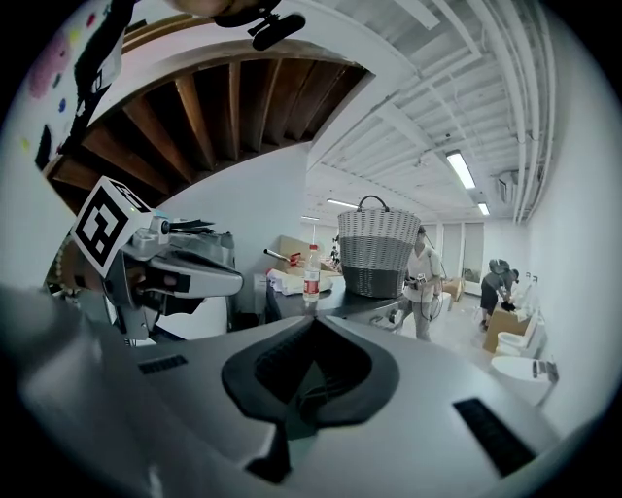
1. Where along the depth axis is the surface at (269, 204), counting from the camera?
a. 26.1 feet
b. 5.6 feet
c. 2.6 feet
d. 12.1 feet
b
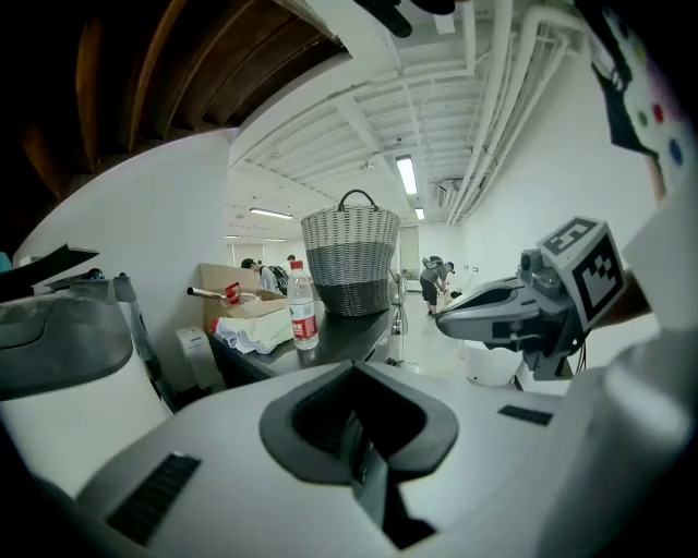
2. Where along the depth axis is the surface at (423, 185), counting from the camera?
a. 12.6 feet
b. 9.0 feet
b
